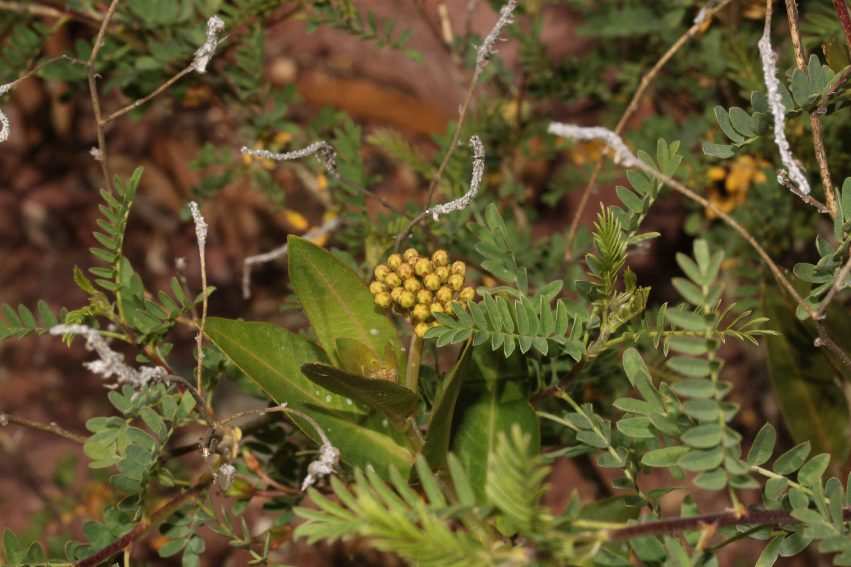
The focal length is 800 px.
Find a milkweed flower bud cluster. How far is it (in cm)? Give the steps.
Location: (420, 286)
Endpoints: (369, 285), (475, 290)
Span in pixels = sqrt((475 - 369)^2 + (290 - 285)^2) = 106 px
Real span ≈ 3.0 cm
Depth = focal length * real span / span in pixels = 800 * 3.0 / 106 = 22.6 cm
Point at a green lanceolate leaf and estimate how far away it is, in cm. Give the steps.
Location: (308, 397)
Endpoints: (211, 317), (407, 468)
Span in pixels = sqrt((407 - 211)^2 + (468 - 317)^2) = 247 px
Real span ≈ 7.1 cm
Depth = focal length * real span / span in pixels = 800 * 7.1 / 247 = 23.0 cm
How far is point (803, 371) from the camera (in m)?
0.320
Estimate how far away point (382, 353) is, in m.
0.233
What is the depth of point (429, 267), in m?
0.224
